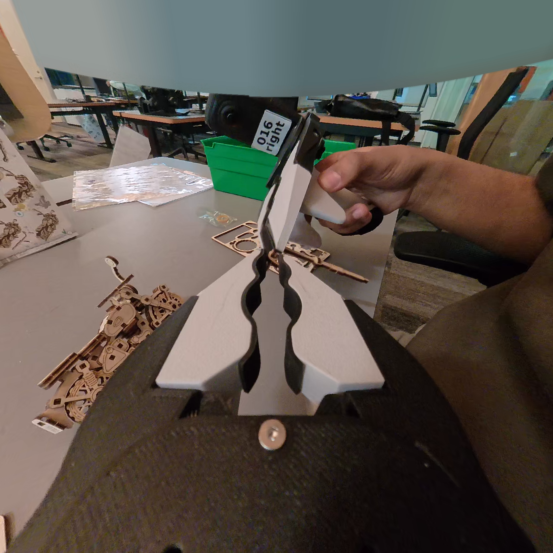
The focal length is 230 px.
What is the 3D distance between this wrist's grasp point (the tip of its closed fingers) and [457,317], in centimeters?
19.0

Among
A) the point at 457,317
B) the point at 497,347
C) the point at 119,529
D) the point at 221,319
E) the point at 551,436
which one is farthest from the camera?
the point at 457,317

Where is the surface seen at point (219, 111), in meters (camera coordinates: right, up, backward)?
(-0.052, 0.152, -0.213)

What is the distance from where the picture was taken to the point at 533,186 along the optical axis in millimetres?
232

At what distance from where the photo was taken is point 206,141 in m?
0.491

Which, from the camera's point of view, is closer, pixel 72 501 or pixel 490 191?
pixel 72 501

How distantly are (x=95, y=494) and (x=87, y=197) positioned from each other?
600 mm

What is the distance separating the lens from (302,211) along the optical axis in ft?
0.556

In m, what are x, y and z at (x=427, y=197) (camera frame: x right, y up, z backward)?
(0.158, 0.083, -0.242)

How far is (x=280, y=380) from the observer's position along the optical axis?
0.194m

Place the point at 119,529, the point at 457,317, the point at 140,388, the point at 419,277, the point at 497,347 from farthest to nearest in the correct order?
the point at 419,277, the point at 457,317, the point at 497,347, the point at 140,388, the point at 119,529

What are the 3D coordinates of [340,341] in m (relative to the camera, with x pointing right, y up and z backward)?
(0.021, -0.021, -0.077)

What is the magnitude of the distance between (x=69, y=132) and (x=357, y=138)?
5.722 meters

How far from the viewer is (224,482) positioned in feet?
0.143

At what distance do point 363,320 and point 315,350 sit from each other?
2.4cm

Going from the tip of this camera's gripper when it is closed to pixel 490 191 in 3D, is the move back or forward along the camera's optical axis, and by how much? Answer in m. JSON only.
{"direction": "forward", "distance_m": 0.080}

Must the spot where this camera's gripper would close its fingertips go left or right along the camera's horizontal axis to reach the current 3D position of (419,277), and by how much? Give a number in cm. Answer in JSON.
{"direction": "right", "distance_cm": 92.8}

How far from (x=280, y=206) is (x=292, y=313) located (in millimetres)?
81

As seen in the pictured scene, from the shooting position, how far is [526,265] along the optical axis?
27.2 centimetres

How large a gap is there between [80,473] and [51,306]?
281 mm

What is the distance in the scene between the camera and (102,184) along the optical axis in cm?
53.9

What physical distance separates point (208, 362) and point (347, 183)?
0.178m

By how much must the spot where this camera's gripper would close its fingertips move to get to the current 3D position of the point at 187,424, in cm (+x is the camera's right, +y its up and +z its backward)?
(-2.0, -4.7, 10.1)

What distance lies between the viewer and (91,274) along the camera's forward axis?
289mm

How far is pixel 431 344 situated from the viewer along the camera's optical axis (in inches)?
8.46

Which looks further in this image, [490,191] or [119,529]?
[490,191]

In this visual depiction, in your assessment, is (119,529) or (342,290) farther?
(342,290)
